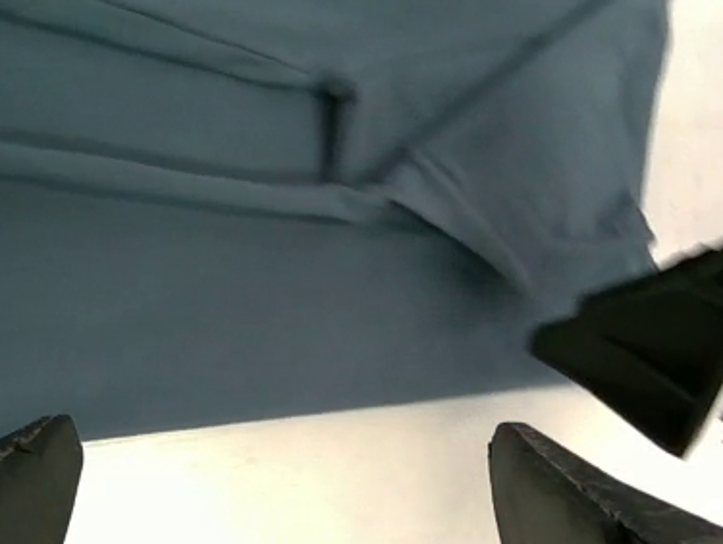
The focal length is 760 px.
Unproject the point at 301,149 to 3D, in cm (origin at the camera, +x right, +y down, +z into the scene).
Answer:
(-2.4, -4.8, 30.5)

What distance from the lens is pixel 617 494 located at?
0.102 metres

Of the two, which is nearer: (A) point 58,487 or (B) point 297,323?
(A) point 58,487

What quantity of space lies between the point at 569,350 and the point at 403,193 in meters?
0.096

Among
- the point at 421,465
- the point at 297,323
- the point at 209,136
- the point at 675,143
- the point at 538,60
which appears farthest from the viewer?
the point at 675,143

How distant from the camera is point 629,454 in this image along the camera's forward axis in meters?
0.496

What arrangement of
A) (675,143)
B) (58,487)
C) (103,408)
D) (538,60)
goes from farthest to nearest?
(675,143), (538,60), (103,408), (58,487)

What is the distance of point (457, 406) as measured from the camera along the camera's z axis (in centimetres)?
37.7

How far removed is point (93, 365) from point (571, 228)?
27.8cm

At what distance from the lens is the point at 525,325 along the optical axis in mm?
406

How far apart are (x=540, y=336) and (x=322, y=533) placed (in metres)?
0.127

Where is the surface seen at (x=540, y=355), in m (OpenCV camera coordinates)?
(0.077, 0.037, 0.332)

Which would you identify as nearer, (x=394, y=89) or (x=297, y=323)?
(x=297, y=323)

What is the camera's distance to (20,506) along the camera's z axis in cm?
11.6

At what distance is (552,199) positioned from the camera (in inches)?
16.30

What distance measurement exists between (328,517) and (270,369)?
77 millimetres

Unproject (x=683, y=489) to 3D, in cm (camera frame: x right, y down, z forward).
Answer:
(23.6, 15.9, 55.5)

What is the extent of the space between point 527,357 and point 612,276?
8.2 cm

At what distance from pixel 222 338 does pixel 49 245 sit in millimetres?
73

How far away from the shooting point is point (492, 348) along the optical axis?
388mm

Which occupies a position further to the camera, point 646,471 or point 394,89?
point 646,471

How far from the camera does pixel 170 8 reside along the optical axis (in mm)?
261

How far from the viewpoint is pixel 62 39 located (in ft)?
0.785
